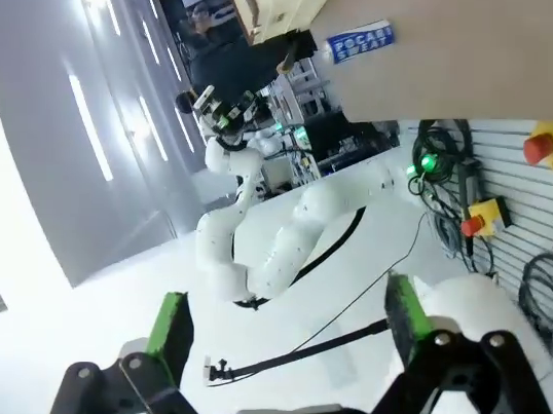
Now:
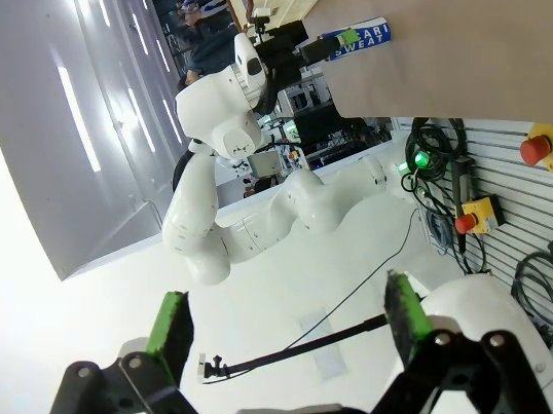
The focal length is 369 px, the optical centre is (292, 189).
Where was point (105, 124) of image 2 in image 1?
[117, 133]
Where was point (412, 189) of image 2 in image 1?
[420, 193]
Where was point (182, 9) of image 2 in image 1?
[192, 18]
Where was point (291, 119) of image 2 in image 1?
[301, 126]
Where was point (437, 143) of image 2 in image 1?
[443, 145]
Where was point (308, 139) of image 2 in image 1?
[319, 145]
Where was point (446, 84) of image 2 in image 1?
[448, 85]
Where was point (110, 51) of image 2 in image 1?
[121, 60]
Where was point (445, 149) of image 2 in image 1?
[451, 151]
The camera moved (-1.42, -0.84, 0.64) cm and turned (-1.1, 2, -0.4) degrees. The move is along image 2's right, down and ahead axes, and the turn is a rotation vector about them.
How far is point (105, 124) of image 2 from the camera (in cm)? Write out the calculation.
Same point in image 1: (117, 133)
Lens distortion: too large to triangulate
Depth: about 382.4 cm
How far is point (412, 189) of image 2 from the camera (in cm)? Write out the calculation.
Same point in image 1: (420, 193)
Lens distortion: too large to triangulate
Depth: about 96.4 cm
